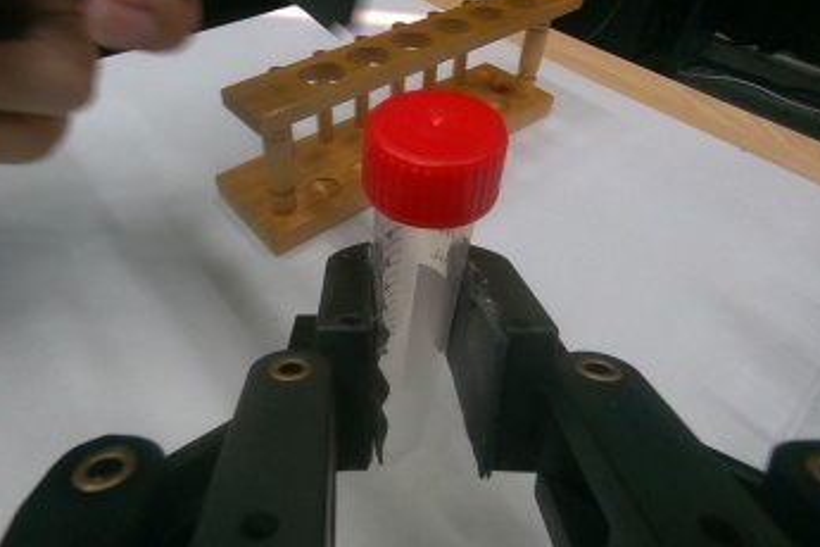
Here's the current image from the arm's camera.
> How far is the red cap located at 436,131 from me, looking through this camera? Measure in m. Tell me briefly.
The red cap located at 436,131 has a depth from the camera of 0.059 metres.
